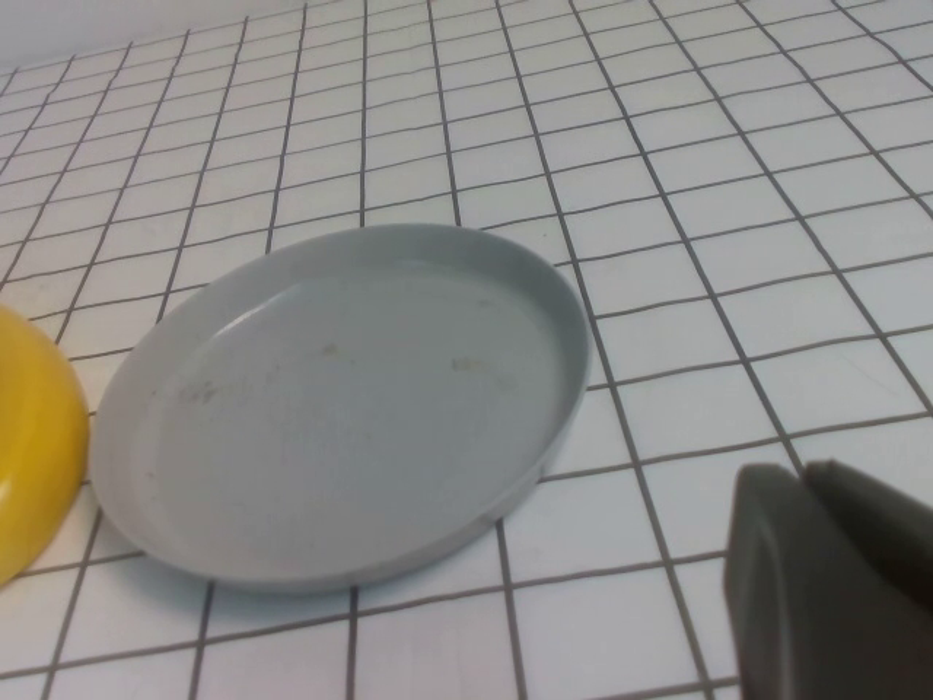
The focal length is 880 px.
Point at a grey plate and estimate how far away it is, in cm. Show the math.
Location: (354, 401)
Endpoints: (96, 492), (586, 329)
Apparent size = √((586 - 96)² + (492 - 329)²) = 516 px
True size ≈ 18.5 cm
Depth = focal length · true size / apparent size = 880 · 18.5 / 516 = 31.6 cm
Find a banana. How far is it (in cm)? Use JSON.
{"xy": [44, 409], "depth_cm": 32.5}
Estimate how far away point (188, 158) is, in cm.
54.7
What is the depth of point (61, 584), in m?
0.308
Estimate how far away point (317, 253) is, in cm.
40.3
